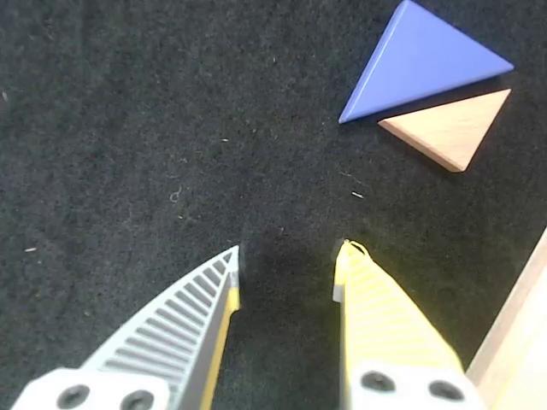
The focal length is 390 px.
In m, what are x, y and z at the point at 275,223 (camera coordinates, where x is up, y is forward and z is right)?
(-0.008, 0.142, 0.004)

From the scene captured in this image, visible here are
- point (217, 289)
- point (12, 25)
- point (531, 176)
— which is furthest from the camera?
point (531, 176)

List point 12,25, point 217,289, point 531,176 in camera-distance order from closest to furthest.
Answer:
point 217,289
point 12,25
point 531,176

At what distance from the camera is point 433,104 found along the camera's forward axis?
0.142m

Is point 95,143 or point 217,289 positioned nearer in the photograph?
point 217,289

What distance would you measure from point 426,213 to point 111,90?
12.2 cm

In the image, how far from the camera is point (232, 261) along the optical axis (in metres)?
0.121

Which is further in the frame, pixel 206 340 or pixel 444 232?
pixel 444 232

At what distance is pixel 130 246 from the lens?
0.450ft

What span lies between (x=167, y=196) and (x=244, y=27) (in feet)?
0.215

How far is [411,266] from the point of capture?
5.81 inches

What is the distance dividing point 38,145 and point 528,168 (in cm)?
17.9

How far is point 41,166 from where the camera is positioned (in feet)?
0.437

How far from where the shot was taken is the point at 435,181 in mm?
147

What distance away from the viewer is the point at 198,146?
0.138m

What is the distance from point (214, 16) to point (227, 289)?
0.093 metres

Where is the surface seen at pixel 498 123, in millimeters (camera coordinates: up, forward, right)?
(29, 148, 89)

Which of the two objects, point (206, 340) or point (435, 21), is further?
point (435, 21)

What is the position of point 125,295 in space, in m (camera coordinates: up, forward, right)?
(-0.033, 0.138, -0.049)

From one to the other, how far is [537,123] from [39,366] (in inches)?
8.03

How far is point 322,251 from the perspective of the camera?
14.4cm

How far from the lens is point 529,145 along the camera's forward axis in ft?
0.492

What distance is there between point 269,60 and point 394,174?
6.2 cm
